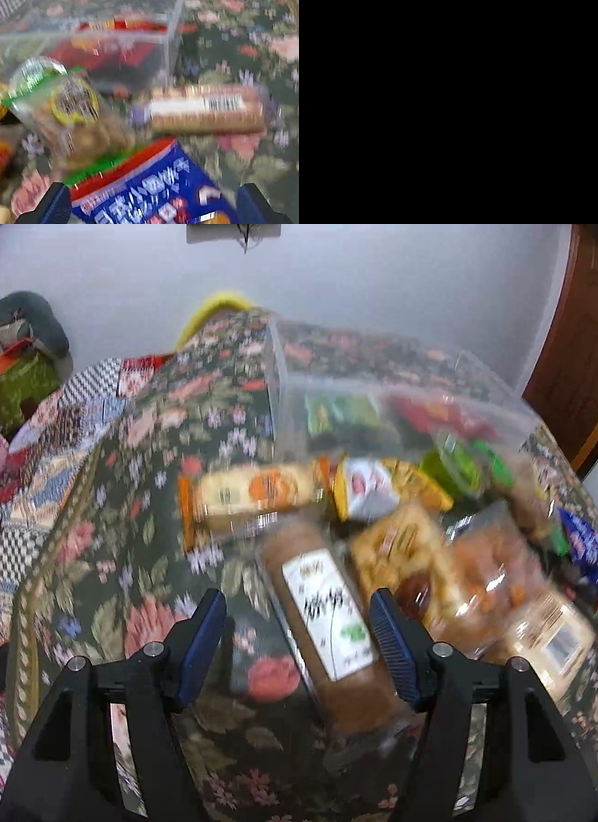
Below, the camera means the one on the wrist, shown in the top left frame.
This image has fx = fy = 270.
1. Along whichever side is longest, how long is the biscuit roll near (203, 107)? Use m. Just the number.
0.114
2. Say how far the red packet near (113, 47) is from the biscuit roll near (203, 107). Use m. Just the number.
0.087
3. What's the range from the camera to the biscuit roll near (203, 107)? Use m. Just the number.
0.207
